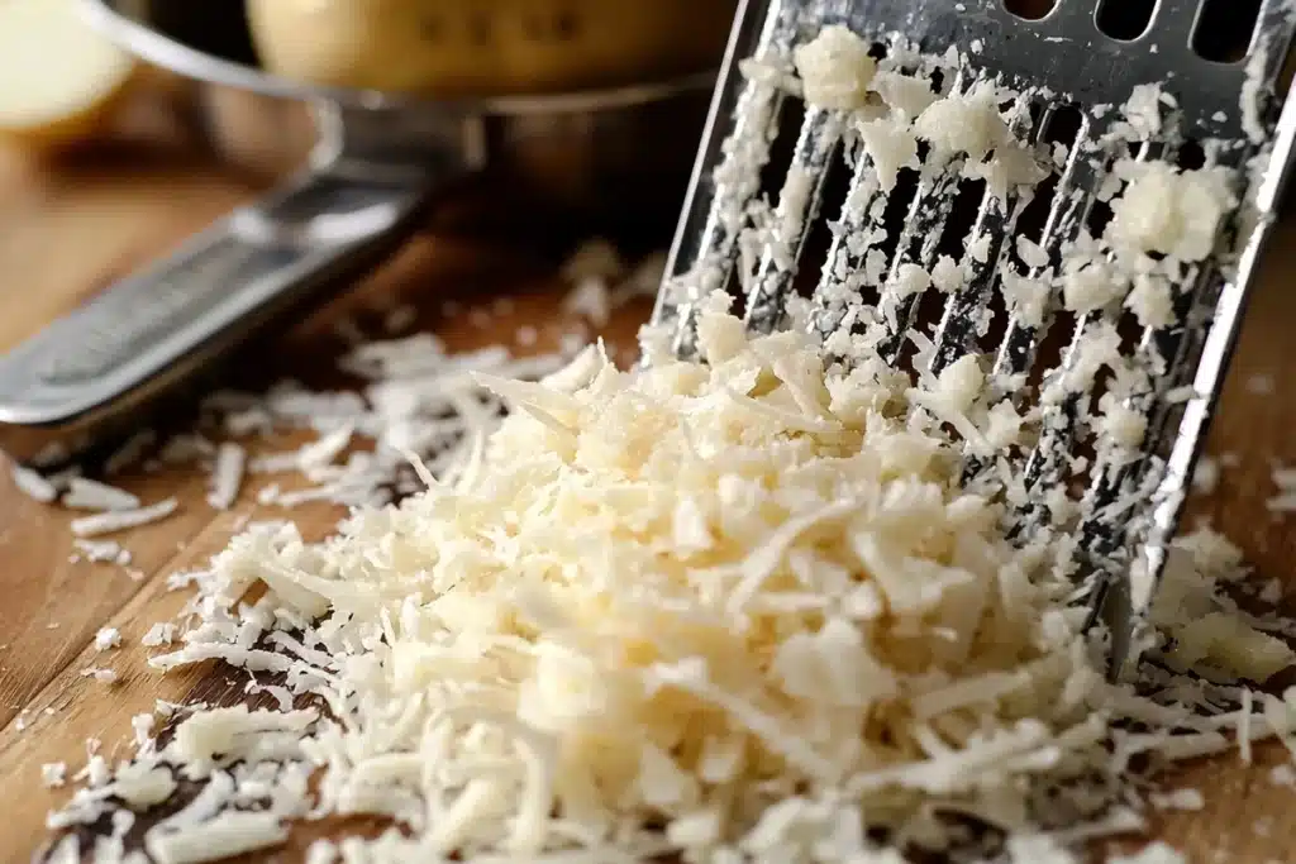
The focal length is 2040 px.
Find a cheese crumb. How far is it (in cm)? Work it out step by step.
Position in the image: (835, 68)
Endpoints: (823, 29), (849, 110)
Apparent span = sqrt((849 - 823)^2 + (110 - 29)^2) = 85 px
Real span ≈ 1.0 cm
Distance from the camera = focal length * real span / apparent span = 2040 * 1.0 / 85 = 24.0 cm
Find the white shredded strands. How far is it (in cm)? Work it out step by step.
Position in the image: (123, 519)
Endpoints: (72, 530), (179, 506)
Apparent span = sqrt((179 - 72)^2 + (530 - 506)^2) = 110 px
Real span ≈ 1.4 cm
Distance from the camera = focal length * real span / apparent span = 2040 * 1.4 / 110 = 26.0 cm
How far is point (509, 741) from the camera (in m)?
0.21
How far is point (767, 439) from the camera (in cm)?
22.8
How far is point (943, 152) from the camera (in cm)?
23.4
